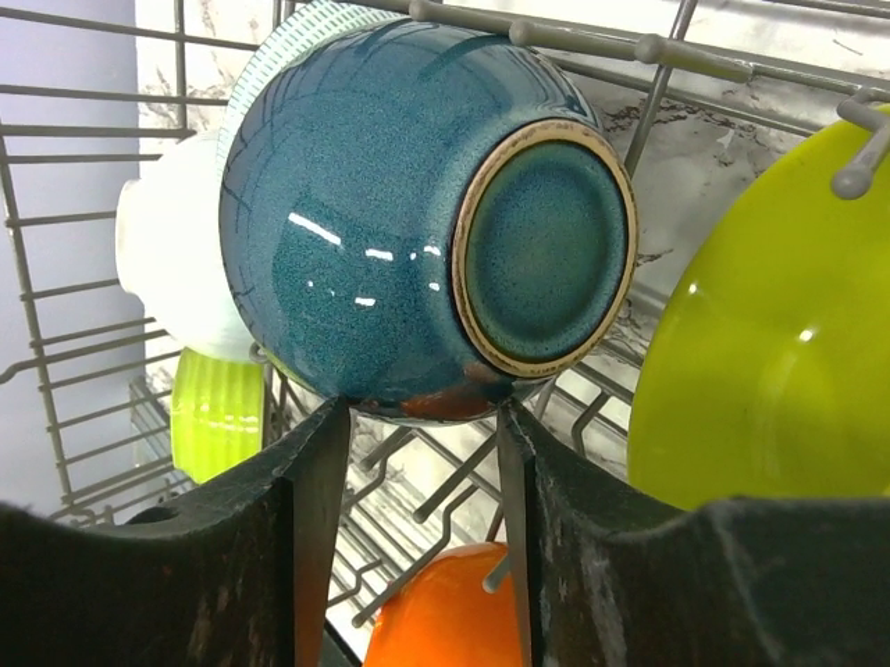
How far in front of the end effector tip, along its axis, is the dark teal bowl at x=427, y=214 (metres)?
0.010m.
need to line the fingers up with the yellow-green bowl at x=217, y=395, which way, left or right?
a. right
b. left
b.
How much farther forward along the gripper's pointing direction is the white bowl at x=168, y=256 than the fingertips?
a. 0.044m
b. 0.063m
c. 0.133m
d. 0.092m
d.
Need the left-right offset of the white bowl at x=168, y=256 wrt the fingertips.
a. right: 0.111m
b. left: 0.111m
b.
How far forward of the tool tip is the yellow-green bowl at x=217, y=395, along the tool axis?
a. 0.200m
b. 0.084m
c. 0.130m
b.
